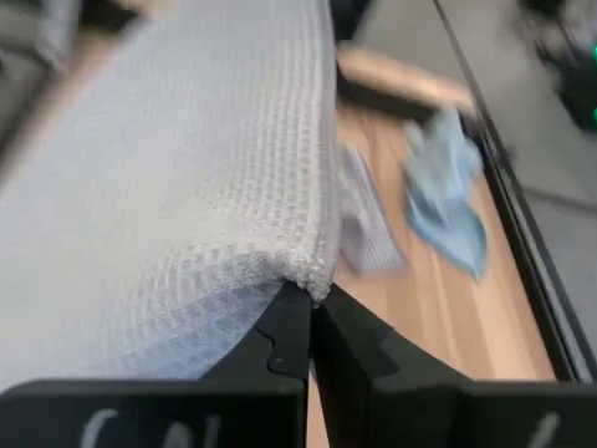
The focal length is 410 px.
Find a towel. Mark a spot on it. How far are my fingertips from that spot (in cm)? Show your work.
Where the fingertips would meet: at (315, 291), depth ≈ 10.9 cm
Towel: at (444, 162), depth ≈ 61.8 cm
Ahead = object depth − fingertip depth = 61.8 − 10.9 = 50.9 cm
Right of the fingertips ≈ 24.8 cm
Down from the fingertips ≈ -11.1 cm
Total distance = √(ahead² + right² + down²) = √(50.9² + 24.8² + (-11.1)²) = 57.7 cm
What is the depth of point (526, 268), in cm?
60.4
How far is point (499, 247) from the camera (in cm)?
62.6
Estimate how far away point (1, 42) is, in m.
0.557
